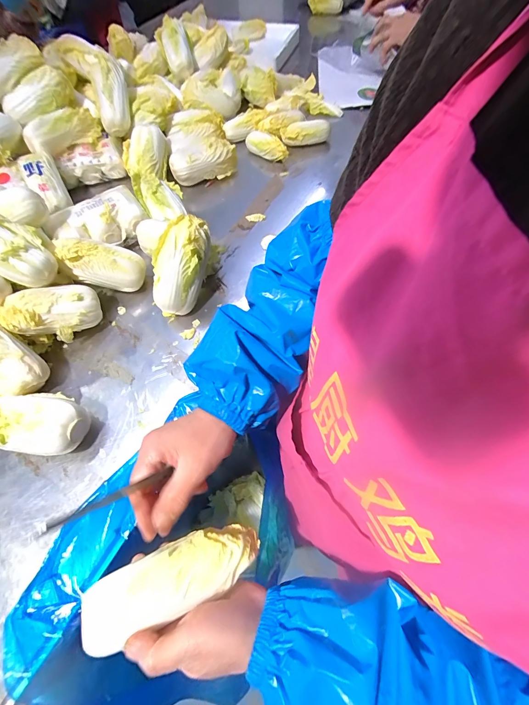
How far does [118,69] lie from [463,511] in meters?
1.055

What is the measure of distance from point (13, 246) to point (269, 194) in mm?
515

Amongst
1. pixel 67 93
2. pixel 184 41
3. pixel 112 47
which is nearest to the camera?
pixel 67 93

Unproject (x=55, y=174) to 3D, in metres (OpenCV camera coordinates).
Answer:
(-0.455, -0.389, 0.690)

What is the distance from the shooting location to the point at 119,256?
0.568m

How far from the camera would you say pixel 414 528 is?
162mm

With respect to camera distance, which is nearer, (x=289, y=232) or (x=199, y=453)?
(x=199, y=453)

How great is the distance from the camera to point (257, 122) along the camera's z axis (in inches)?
31.80

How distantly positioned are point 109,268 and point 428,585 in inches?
23.65

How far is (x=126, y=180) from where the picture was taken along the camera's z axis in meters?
0.802

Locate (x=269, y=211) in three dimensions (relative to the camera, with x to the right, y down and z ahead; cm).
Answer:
(1.1, -31.9, 71.4)

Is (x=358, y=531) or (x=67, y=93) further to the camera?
(x=67, y=93)

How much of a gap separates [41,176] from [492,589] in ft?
2.917

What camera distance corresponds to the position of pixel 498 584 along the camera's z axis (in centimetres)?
13.2

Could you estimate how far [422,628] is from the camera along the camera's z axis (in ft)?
0.757

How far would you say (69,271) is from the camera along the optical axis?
0.541 m

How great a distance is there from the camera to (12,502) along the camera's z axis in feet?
1.435

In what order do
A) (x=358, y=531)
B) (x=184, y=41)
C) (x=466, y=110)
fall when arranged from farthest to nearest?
(x=184, y=41)
(x=358, y=531)
(x=466, y=110)

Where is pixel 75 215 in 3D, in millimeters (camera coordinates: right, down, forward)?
(-368, -266, 616)

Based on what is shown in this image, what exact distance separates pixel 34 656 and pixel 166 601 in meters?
0.233

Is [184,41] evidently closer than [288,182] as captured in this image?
No

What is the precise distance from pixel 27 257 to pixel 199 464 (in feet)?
1.454

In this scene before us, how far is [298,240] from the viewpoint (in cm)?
31.0
